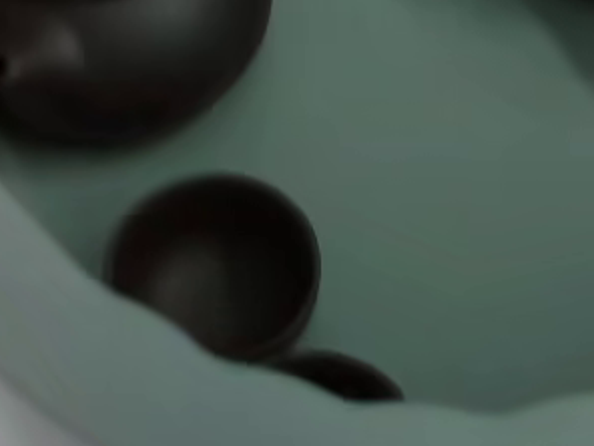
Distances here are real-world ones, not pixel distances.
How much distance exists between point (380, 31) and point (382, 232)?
2.41 inches

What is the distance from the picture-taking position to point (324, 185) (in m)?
0.31

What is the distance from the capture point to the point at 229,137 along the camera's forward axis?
1.040 ft

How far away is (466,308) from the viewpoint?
0.961 ft

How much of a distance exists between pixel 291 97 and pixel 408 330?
73mm

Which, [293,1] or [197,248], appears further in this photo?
[293,1]

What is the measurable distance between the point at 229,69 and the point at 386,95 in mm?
46

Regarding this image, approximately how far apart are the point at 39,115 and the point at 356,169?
0.259 feet

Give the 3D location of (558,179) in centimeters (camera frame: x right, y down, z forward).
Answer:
(6.6, -1.1, 31.0)

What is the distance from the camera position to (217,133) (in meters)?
0.32

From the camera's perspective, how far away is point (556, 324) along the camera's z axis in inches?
11.45

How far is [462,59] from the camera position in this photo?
0.33 meters

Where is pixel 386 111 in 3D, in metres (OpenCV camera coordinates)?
(0.023, -0.029, 0.321)

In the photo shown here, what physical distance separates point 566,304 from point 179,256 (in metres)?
0.09

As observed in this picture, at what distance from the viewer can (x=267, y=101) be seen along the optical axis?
32.3cm

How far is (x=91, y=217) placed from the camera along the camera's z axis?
306 mm

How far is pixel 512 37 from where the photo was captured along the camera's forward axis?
33.2 centimetres

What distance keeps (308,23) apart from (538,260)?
9.1 centimetres

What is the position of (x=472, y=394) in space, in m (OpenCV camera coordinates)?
(0.041, 0.040, 0.281)

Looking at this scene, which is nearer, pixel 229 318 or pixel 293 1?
pixel 229 318
